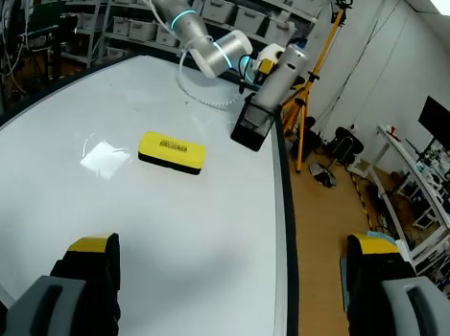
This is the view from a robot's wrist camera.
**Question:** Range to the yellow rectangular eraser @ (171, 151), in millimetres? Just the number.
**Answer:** 313

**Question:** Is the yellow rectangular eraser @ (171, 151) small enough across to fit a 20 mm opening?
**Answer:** No

